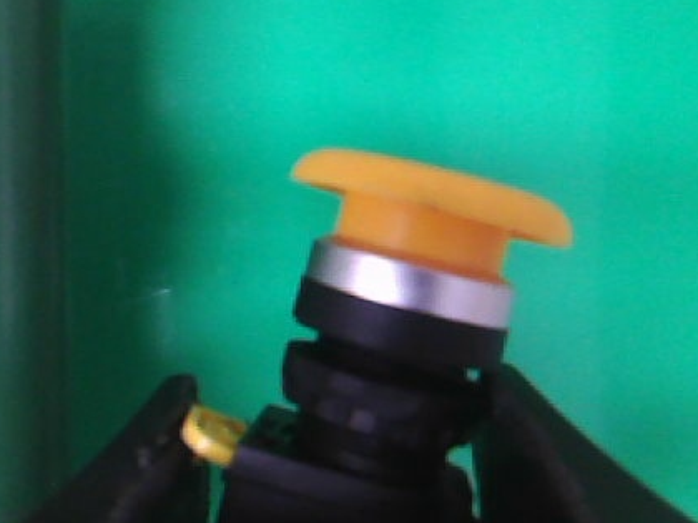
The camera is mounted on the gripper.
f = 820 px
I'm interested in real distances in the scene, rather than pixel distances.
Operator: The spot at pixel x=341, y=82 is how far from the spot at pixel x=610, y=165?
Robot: They're about 7.5 centimetres apart.
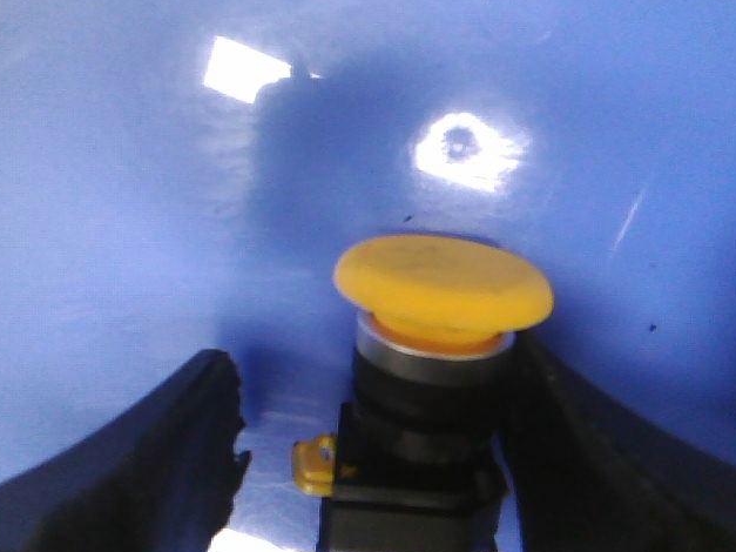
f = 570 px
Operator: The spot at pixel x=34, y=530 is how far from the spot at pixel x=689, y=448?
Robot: They're about 7.9 centimetres apart.
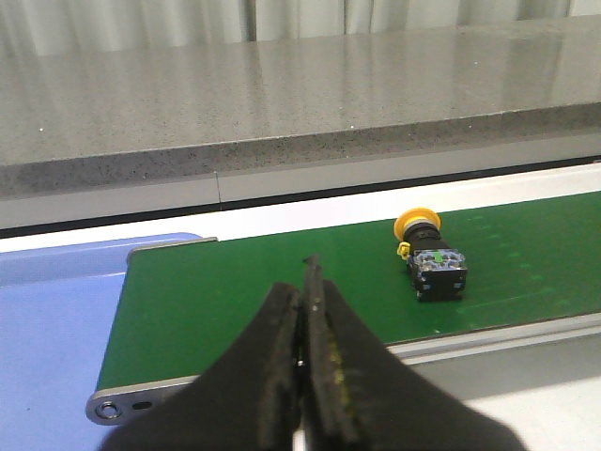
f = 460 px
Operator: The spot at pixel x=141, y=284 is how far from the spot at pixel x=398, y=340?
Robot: They're about 20.7 centimetres apart.
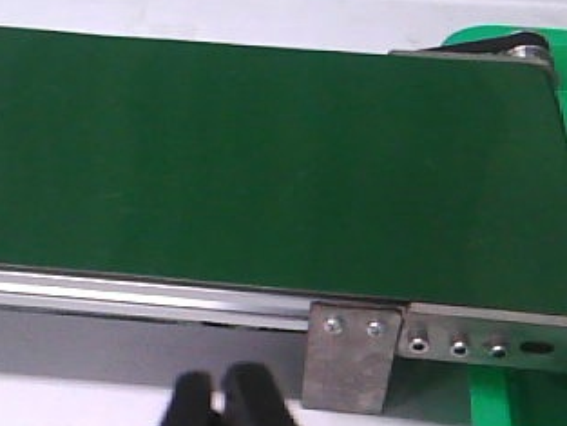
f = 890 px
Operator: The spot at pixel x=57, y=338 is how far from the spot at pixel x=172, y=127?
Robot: They're about 10.6 centimetres apart.
